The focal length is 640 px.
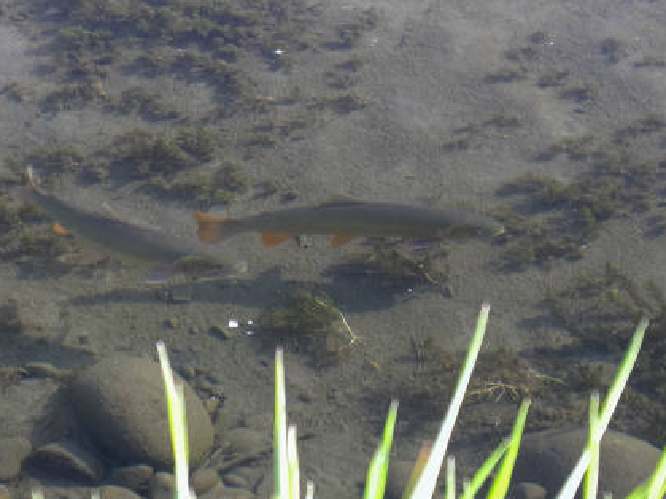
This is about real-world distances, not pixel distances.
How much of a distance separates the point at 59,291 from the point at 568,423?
4800mm

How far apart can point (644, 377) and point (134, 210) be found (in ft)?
18.2

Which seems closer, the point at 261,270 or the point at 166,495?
the point at 166,495

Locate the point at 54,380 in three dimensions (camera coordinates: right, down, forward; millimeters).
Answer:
(-2318, 1092, 5290)

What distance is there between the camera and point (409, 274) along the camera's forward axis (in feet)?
21.2

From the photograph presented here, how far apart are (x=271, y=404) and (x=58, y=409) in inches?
65.9

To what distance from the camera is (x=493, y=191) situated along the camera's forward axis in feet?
25.6

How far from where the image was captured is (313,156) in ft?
27.0

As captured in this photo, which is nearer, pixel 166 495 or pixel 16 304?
pixel 166 495

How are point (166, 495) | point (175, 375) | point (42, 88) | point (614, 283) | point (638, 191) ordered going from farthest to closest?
point (42, 88) > point (638, 191) > point (614, 283) > point (175, 375) > point (166, 495)

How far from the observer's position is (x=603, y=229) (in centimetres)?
720

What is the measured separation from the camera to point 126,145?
8142 mm

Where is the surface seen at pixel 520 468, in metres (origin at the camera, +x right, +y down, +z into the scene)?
(1.37, 1.60, 4.68)

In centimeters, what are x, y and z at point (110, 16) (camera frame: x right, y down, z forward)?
(-364, -380, 1031)

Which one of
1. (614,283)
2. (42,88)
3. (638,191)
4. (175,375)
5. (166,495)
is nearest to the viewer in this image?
(166,495)

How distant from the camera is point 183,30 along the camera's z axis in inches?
398

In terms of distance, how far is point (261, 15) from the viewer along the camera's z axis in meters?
10.7

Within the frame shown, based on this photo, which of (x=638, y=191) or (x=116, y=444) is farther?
(x=638, y=191)

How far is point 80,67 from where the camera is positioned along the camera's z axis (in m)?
9.46

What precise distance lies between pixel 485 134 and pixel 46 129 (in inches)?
233

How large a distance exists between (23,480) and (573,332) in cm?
469

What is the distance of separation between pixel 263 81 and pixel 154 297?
4439mm

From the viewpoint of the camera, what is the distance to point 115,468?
15.1 feet
